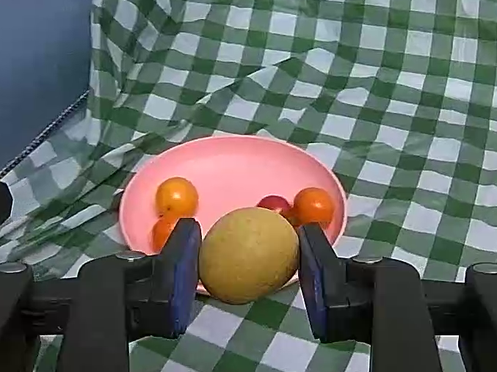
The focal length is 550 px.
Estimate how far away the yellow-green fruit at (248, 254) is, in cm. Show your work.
Actual span: about 2.4 cm
Edges: (248, 208), (248, 301)
Span in pixels = 301 - 208 = 93 px
Distance = focal length * actual span / span in pixels = 550 * 2.4 / 93 = 14.2 cm
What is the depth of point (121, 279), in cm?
8.9
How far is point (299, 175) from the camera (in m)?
0.525
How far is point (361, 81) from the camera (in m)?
0.678
